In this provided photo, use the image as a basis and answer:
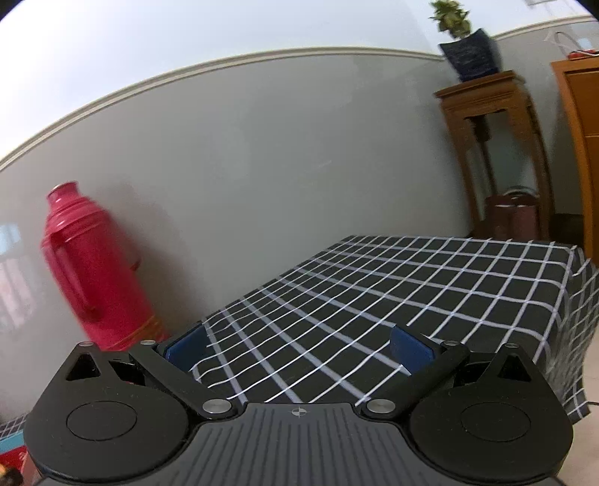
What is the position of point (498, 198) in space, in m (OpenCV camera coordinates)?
(0.733, -0.222, 0.820)

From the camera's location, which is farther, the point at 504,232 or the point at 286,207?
the point at 504,232

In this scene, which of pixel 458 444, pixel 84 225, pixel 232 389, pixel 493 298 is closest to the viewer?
pixel 458 444

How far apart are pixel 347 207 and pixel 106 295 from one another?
22.77 inches

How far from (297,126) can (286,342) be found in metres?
0.509

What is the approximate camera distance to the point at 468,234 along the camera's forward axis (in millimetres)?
982

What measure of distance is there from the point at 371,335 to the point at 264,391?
0.134 metres

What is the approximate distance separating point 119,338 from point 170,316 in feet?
0.547

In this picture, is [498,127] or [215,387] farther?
[498,127]

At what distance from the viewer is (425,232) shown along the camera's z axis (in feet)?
2.785

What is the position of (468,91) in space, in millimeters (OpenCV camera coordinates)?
(519, -515, 625)

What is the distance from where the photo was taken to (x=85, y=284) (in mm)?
327

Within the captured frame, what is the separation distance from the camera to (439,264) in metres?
0.381

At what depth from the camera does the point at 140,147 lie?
1.565 ft

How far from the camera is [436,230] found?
0.876 metres

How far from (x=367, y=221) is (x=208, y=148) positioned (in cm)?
44.4

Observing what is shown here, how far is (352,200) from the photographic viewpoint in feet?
2.329

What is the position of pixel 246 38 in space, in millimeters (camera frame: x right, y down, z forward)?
(-138, -586, 564)

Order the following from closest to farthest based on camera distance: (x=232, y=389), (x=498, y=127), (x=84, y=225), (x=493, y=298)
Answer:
(x=493, y=298) < (x=232, y=389) < (x=84, y=225) < (x=498, y=127)

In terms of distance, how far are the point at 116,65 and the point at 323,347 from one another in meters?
0.725

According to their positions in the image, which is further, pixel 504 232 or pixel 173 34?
pixel 504 232

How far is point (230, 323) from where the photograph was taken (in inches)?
18.69

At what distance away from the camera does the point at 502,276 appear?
0.903 feet
